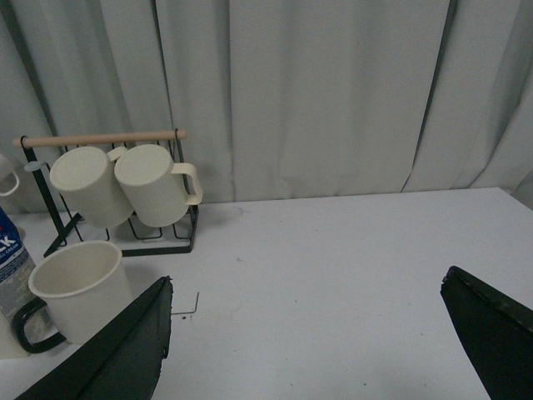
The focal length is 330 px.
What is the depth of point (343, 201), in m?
0.646
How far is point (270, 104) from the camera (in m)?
0.527
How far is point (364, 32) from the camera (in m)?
0.478
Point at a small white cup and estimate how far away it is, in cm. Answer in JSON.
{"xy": [82, 175], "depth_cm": 41.1}
